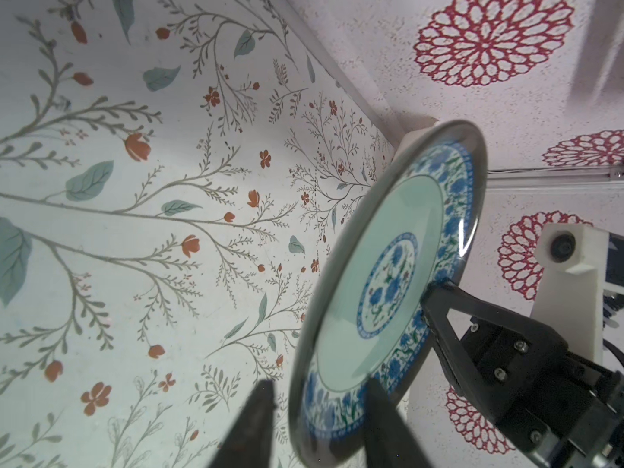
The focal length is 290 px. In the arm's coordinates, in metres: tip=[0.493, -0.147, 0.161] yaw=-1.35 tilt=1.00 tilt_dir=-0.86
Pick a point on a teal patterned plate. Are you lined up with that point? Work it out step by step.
Teal patterned plate: pixel (401, 248)
Spot straight below the gripper: (309, 393)
Gap right in the image ≈ 0.061 m
Gap up in the image ≈ 0.040 m
Image right, in the arm's axes = (cos(yaw), sin(yaw)) = (cos(-1.35), sin(-1.35)) = (0.219, -0.976)
Image up, in the arm's axes = (-sin(yaw), cos(yaw)) = (0.976, 0.219)
Move = gap right * image right + gap up * image up = 0.061 * (0.219, -0.976) + 0.040 * (0.976, 0.219) = (0.052, -0.051) m
New position = tip + move = (0.493, -0.147) + (0.052, -0.051) = (0.545, -0.198) m
Distance to move = sqrt(0.052^2 + (-0.051)^2) = 0.073 m
Lined up (within 0.02 m)? 0.073 >= 0.02, so no
